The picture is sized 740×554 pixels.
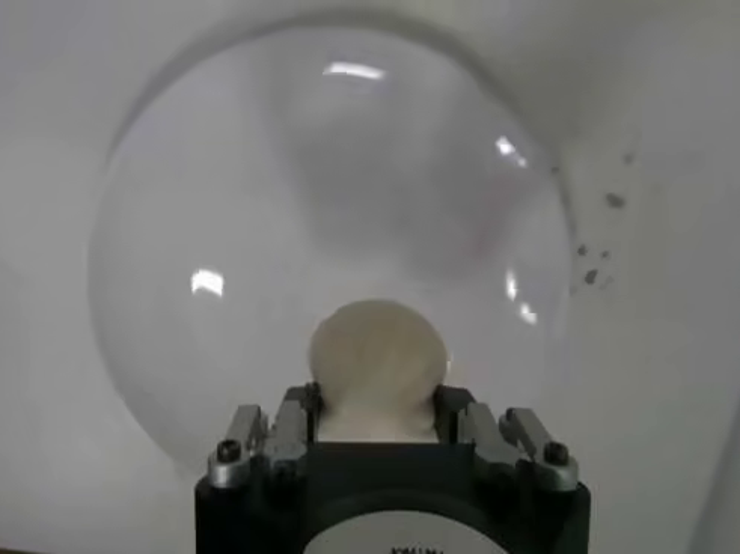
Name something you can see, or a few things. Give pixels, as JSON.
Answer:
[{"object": "bun", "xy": [374, 354]}]

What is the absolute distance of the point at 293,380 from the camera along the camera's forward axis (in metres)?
0.33

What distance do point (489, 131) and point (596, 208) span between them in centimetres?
9.7

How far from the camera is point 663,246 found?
34.9 cm

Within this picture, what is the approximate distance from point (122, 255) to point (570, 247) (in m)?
0.28

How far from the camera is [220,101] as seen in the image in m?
0.28

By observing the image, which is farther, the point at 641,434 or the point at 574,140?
the point at 641,434

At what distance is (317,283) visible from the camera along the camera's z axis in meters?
0.33

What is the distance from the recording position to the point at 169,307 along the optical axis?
1.025 feet

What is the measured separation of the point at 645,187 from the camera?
340 millimetres

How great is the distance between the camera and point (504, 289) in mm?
336

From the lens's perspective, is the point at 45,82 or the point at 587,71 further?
the point at 587,71

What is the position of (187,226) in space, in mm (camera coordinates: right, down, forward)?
(-114, -32, 304)

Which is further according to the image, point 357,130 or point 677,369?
point 677,369

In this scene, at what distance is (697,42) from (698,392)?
0.805ft

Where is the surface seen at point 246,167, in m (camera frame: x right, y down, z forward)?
(-0.077, -0.067, 0.303)

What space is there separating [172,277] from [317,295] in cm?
9.3

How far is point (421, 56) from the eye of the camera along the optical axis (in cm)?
28.9
